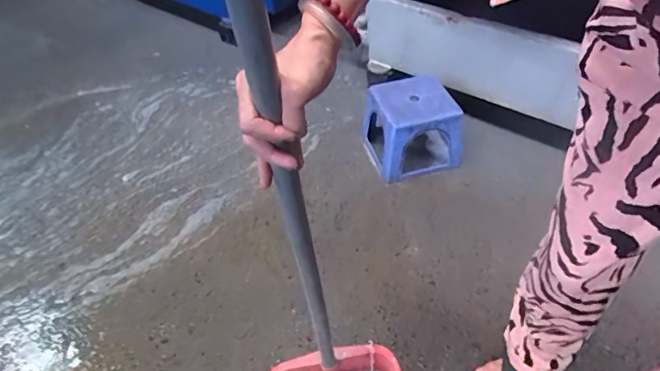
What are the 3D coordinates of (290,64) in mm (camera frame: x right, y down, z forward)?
(-33, -103, 387)

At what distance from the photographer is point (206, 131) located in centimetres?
160.9

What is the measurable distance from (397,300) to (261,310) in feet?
1.085

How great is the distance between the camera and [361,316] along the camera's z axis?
3.547ft

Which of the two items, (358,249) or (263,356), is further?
(358,249)

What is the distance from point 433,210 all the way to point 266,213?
488 mm

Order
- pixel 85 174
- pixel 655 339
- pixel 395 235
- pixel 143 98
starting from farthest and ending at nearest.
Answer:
pixel 143 98 > pixel 85 174 > pixel 395 235 > pixel 655 339

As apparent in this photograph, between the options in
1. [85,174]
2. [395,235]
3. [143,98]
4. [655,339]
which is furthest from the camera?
[143,98]

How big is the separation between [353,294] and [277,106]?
827 millimetres

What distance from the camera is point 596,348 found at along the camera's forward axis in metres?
1.009

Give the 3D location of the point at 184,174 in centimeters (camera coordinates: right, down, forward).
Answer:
(-45.7, -3.3, 143.1)

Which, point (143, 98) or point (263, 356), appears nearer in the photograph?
point (263, 356)

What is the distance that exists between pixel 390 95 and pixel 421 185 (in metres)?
0.293

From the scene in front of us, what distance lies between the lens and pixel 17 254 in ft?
3.955

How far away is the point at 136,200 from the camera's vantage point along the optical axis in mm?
1374

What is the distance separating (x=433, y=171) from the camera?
1.446 meters

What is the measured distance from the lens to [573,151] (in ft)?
1.877

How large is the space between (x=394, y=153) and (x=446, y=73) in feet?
1.172

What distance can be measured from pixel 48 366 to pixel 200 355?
1.070 feet

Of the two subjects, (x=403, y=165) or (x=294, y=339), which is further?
(x=403, y=165)

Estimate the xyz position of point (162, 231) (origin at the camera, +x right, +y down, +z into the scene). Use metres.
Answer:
(-0.468, 0.129, 1.275)

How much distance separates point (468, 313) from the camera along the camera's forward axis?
1.075 m

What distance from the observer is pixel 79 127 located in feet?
5.272
